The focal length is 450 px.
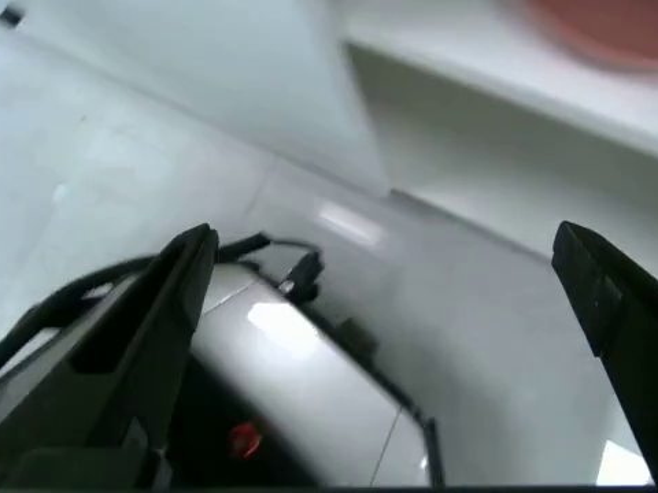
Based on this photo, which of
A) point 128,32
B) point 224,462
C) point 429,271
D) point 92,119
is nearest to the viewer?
point 128,32

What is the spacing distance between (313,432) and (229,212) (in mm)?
356

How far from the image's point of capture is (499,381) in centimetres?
54.2

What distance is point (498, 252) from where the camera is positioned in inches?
21.73

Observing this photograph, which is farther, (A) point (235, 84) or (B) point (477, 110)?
(B) point (477, 110)

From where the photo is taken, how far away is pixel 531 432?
0.53 meters

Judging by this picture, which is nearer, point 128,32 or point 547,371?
point 128,32

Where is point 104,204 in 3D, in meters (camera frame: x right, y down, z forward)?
(-0.348, -0.065, 0.726)

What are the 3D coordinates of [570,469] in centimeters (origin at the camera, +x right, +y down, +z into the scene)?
(28.5, 26.2, 51.1)

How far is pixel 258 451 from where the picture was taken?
424mm

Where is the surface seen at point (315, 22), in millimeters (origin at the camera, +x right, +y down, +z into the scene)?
(-6, -109, 220)

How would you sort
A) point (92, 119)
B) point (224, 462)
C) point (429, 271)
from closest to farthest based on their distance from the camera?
point (224, 462) < point (429, 271) < point (92, 119)

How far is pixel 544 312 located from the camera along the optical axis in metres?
0.53

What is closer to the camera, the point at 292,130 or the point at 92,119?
the point at 292,130

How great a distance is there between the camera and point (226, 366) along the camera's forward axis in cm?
44.6

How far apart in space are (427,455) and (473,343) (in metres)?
0.20

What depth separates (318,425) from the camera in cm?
41.2

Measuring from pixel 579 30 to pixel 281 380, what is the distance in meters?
0.36

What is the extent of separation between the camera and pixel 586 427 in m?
0.51

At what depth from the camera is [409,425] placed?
1.285 ft

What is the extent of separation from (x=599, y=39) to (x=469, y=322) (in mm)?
421

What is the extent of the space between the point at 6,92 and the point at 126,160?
11.35 inches

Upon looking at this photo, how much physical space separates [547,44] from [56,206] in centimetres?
76.9
